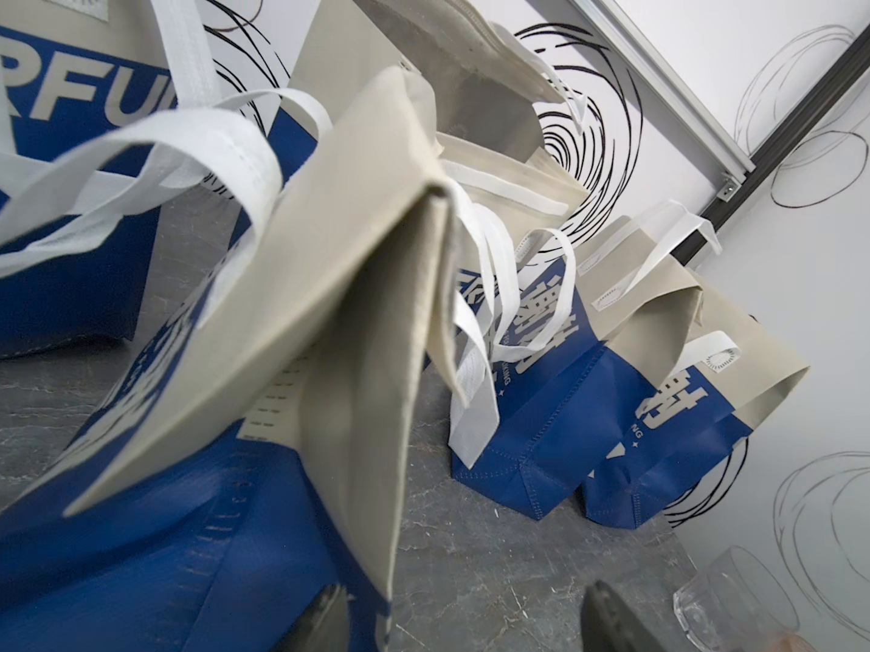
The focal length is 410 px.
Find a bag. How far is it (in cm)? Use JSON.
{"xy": [715, 401], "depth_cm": 42.0}
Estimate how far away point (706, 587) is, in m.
0.44
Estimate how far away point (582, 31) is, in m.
0.54
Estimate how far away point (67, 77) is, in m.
0.18
